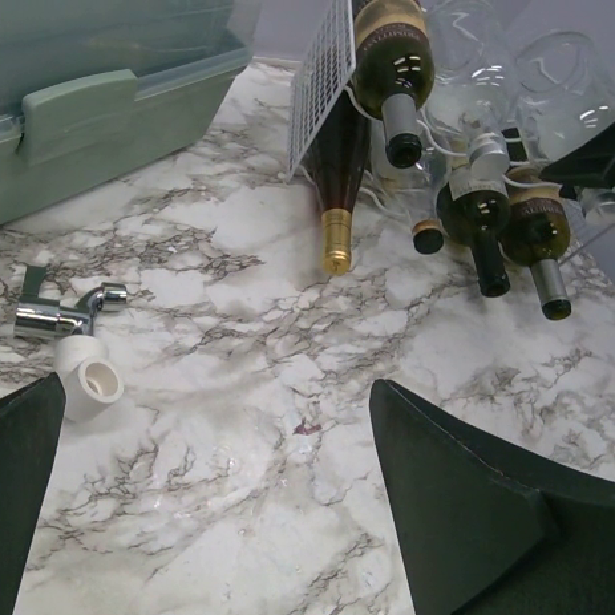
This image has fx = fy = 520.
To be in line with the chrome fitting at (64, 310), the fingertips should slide 12.0 cm left.
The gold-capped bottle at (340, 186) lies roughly 43.1 cm from the fingertips.
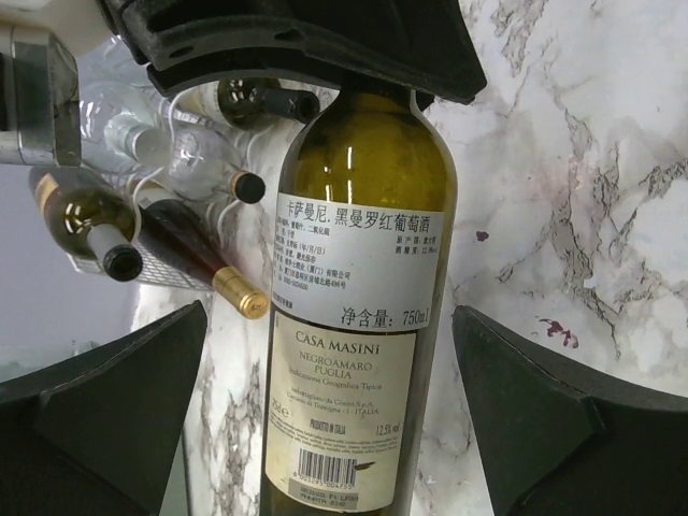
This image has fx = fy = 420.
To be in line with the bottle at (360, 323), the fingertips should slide 1.2 cm right.
